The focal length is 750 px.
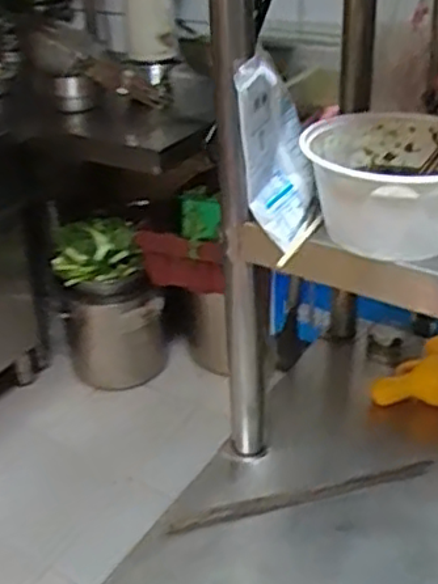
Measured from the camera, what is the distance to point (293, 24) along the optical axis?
6.260ft

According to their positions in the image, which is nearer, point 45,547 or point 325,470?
point 325,470

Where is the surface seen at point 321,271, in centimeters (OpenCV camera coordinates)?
(9.0, -1.8, 66.3)

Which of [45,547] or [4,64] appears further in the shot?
[4,64]

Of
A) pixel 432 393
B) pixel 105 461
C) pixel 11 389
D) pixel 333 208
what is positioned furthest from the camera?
pixel 11 389

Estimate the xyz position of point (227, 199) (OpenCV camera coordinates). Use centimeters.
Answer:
(0.8, -8.7, 70.3)

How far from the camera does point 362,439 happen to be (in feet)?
2.889

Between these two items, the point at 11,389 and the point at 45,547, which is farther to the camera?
the point at 11,389

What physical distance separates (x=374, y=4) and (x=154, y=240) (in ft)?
3.685

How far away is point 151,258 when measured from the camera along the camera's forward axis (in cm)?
191.0

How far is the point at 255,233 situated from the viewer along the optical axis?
705 millimetres

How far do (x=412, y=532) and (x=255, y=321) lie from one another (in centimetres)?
25.2

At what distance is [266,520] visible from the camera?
30.21 inches

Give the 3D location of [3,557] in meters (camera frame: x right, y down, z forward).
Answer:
(-0.448, 0.549, 1.613)

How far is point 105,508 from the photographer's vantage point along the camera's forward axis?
1.709 metres

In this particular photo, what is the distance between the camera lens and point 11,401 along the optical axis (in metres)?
2.002

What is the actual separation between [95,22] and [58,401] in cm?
132.4

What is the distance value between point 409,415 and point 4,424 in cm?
128.8

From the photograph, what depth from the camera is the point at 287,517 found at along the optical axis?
2.523 ft

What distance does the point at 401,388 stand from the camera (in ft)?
2.948

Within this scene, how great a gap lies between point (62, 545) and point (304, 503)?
1.006 meters

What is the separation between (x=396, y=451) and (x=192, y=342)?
4.137 feet

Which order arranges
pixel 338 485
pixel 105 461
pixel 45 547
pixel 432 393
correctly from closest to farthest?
1. pixel 338 485
2. pixel 432 393
3. pixel 45 547
4. pixel 105 461
